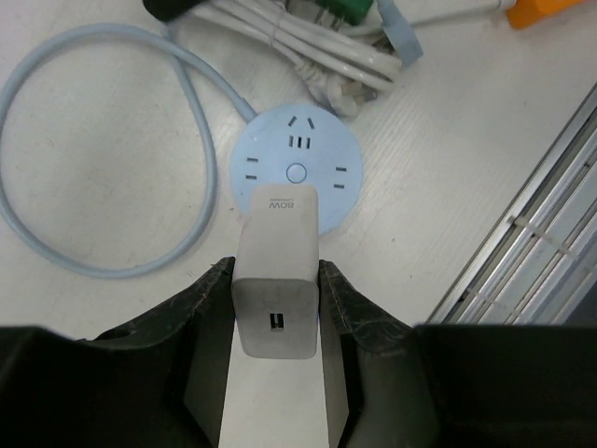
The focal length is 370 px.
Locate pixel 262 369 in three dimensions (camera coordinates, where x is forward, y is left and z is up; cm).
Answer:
(33.3, 2.6, -12.9)

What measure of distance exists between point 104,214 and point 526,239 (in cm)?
36.5

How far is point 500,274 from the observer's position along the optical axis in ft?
1.081

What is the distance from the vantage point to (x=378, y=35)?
0.270m

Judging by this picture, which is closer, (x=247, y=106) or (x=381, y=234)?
(x=247, y=106)

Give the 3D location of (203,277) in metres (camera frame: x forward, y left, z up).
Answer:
(0.121, 0.029, -0.017)

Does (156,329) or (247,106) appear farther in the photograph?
(247,106)

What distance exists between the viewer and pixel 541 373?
0.031 meters

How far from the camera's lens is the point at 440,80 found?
0.955 feet

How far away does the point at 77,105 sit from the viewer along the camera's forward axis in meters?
0.283

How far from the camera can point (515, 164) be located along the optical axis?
30.7cm

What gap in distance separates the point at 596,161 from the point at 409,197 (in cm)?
16.6

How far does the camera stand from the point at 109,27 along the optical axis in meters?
0.273

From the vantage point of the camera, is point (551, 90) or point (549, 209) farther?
point (549, 209)

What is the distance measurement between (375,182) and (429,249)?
77 millimetres

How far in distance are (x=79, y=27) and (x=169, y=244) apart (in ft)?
0.581

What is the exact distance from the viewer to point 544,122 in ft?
0.987

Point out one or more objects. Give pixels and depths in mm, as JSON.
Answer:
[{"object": "plug", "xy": [277, 238], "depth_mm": 139}, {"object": "round light-blue socket", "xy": [297, 163], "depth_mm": 271}]
